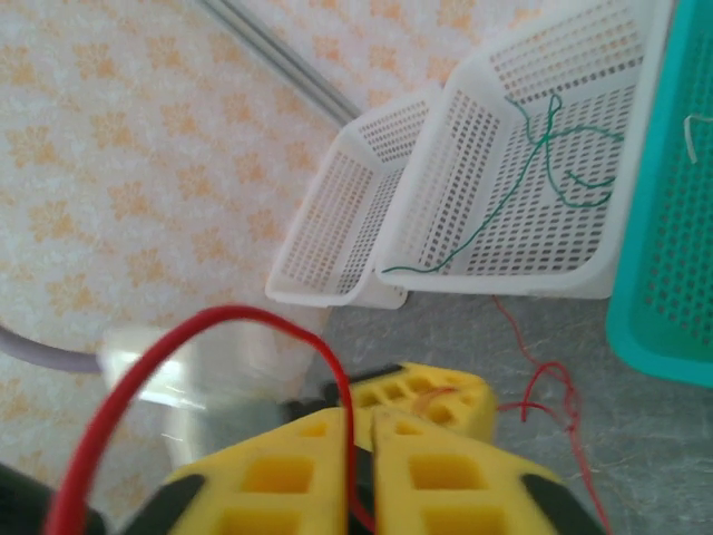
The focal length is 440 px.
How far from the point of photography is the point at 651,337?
0.909 ft

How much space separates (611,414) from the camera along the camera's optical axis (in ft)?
1.141

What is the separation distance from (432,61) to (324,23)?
0.561 ft

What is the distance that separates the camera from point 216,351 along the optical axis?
129 millimetres

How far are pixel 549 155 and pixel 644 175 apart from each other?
8.80 inches

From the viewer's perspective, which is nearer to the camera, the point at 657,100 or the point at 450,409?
the point at 450,409

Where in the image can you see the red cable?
[224, 318]

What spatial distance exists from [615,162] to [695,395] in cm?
24.6

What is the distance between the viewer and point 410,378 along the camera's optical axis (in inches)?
7.53

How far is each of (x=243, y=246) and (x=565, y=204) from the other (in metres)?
0.466

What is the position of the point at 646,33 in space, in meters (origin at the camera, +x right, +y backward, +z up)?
(0.297, -0.449, 0.239)

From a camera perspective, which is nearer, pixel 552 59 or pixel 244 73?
pixel 552 59

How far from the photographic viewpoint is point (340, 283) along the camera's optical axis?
734 millimetres

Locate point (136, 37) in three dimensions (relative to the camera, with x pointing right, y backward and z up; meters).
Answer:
(-0.315, -0.604, 0.317)

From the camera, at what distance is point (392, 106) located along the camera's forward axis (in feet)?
2.247

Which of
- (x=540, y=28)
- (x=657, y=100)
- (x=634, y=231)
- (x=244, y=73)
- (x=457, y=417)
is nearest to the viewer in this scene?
(x=457, y=417)

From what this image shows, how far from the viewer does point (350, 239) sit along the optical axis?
0.772 metres

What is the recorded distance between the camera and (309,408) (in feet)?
0.588
